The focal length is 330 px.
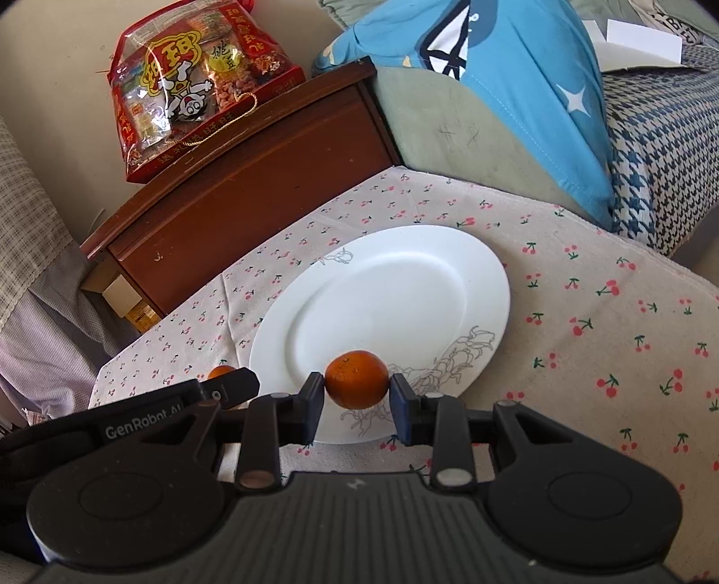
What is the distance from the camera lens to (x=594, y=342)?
6.07 inches

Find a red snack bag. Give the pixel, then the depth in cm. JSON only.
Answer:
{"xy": [198, 86], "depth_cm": 46.1}

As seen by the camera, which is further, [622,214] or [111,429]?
[622,214]

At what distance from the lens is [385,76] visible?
1.167 feet

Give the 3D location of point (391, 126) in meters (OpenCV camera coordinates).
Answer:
(0.053, -0.256, 0.437)

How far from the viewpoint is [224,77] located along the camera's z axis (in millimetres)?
465

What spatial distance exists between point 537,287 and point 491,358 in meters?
0.073

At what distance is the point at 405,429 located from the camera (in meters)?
0.095

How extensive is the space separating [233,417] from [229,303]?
31.2 centimetres

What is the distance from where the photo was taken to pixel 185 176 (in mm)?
372

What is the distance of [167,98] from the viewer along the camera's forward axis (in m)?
0.452

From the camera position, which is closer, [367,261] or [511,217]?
[511,217]

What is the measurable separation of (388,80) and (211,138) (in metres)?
0.235

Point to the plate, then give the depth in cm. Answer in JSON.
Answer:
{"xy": [405, 288], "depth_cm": 25.6}

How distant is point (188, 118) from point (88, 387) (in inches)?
21.58

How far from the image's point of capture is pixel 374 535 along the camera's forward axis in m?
0.043

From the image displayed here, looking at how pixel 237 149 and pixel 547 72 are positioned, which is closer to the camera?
pixel 547 72

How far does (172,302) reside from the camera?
468 mm

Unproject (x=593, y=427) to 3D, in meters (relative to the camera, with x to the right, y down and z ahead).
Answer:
(0.117, 0.061, 0.125)
